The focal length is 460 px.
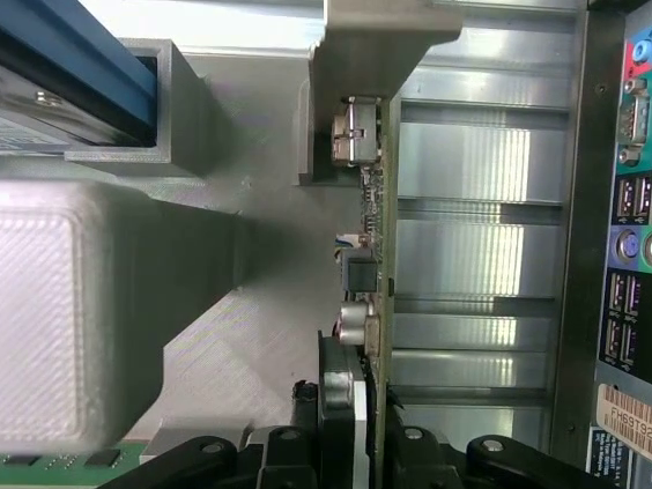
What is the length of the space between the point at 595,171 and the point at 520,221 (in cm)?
3.3

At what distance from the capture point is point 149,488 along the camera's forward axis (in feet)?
0.273

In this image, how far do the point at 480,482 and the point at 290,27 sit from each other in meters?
0.173

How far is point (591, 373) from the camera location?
0.178m

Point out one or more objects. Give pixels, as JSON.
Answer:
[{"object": "gpu", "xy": [372, 227]}]

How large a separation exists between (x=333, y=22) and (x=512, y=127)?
152 millimetres

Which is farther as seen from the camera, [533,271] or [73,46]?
[533,271]

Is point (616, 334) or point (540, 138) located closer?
point (616, 334)

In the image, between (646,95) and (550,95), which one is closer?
(646,95)

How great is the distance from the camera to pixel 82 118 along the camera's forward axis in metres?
0.113

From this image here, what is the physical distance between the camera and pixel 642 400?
15.4 centimetres

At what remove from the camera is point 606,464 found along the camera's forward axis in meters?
0.180

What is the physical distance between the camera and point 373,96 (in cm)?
9.8

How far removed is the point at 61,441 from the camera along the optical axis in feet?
0.142

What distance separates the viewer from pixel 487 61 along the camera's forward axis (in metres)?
0.189

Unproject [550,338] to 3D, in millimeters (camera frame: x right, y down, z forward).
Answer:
(94, 39, 189)

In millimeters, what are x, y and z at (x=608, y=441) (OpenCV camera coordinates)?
(114, 79, 179)
